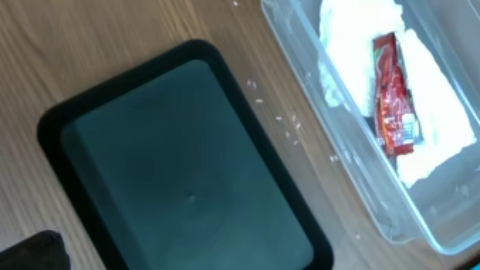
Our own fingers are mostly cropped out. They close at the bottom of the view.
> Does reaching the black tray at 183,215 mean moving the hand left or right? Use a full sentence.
Relative to the gripper, the black tray at 183,215 is on the left.
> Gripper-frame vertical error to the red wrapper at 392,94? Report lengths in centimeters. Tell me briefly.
Shift 14.7 cm down.
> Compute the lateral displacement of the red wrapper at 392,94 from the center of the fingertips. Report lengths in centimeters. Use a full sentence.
The TCP must translate sideways to align with the red wrapper at 392,94, by 11.0 cm to the right.
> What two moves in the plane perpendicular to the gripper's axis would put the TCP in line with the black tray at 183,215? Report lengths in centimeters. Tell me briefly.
You'd move 10.7 cm to the left and 23.8 cm down.
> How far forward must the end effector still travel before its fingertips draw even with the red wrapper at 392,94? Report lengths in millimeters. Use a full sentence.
In the gripper's forward direction, the gap from the tips to the red wrapper at 392,94 measures 380 mm.
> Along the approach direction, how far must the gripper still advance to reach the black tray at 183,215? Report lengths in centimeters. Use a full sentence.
Projected onto the approach axis, the distance from the fingertips to the black tray at 183,215 comes to 29.0 cm.
